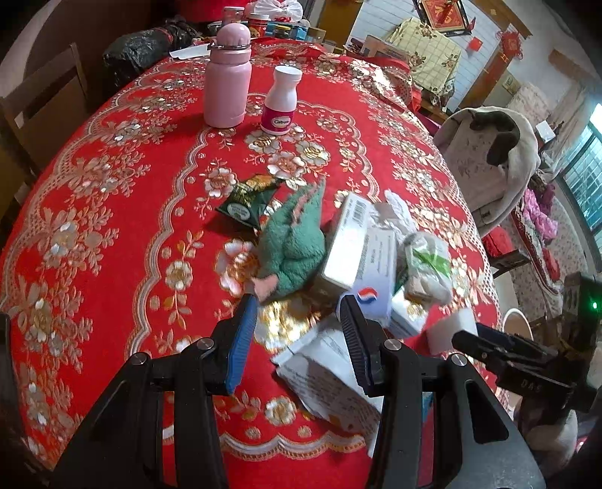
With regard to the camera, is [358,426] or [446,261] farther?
[446,261]

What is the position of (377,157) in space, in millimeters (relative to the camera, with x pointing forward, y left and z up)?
(379, -144, 160)

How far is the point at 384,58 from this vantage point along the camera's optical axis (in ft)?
1.875

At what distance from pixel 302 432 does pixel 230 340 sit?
14.8 centimetres

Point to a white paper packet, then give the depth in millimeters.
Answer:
[327,372], 160 millimeters

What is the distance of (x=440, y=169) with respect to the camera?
0.444 metres

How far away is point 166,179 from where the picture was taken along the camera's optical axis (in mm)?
246

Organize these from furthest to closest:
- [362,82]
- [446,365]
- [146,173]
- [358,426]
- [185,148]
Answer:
[362,82]
[185,148]
[146,173]
[358,426]
[446,365]

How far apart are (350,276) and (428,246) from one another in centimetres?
10.8

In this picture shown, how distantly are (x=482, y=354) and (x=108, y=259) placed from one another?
14.17 inches

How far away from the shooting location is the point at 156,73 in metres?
0.398

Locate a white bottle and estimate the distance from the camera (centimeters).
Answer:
[280, 100], 28.3 centimeters

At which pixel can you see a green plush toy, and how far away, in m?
(295, 245), 0.183 m

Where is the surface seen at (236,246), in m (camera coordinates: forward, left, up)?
(0.228, 0.062, -0.001)

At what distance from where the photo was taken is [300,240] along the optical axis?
185 mm

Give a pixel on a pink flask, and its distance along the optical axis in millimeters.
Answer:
(228,79), 245 millimeters

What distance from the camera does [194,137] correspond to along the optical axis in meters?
0.294

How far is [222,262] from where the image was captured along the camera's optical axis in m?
0.216

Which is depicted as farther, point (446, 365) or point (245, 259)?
point (245, 259)

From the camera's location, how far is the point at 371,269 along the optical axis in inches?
8.21

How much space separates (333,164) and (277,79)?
0.154 meters
